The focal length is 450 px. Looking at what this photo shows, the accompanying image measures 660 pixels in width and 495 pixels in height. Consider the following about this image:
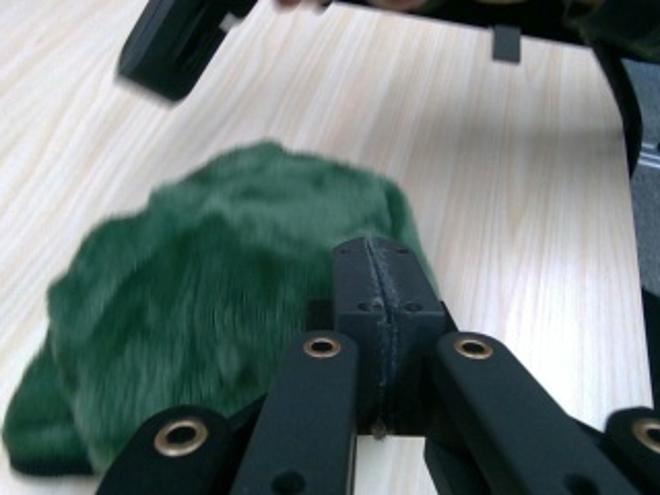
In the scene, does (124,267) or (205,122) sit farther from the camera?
(205,122)

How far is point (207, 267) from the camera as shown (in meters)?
0.147

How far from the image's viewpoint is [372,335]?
82mm

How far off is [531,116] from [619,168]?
6.5 cm

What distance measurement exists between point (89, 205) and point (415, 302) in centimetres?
23.0

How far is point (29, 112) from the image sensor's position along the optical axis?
0.296 m

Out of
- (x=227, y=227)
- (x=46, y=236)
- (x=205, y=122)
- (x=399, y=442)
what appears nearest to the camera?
(x=227, y=227)

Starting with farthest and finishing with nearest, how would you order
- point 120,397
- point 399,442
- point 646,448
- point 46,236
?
point 46,236 > point 399,442 > point 120,397 > point 646,448

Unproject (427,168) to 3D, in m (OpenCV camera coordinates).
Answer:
(0.060, -0.049, 0.276)

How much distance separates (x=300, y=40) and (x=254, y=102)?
0.080 meters

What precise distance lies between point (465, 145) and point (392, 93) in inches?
2.60

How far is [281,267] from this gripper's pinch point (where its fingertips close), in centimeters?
3.3

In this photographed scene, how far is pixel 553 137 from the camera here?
295 millimetres

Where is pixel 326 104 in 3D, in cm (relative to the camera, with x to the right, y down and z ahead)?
(-0.2, -9.8, 30.7)

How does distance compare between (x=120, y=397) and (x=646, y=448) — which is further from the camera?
(x=120, y=397)

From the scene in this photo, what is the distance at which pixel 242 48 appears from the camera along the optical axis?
1.119ft

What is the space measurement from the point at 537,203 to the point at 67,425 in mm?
257

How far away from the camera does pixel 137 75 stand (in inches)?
6.41

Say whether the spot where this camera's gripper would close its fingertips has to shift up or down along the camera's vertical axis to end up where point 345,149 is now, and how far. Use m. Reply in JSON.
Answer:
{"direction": "up", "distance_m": 0.069}

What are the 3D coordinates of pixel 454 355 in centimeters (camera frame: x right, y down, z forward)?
(2.0, 1.7, 7.2)

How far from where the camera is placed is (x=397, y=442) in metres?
0.187

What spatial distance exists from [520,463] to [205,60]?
17.1 centimetres

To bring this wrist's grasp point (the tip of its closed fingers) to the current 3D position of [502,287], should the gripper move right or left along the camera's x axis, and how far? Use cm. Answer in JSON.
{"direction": "right", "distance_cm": 7.9}

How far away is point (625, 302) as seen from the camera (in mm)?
228

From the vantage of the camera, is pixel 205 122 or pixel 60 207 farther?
pixel 205 122

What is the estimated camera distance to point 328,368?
0.224ft

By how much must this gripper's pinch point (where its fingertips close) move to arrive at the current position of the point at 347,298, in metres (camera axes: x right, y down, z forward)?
(-0.006, 0.002, -0.026)
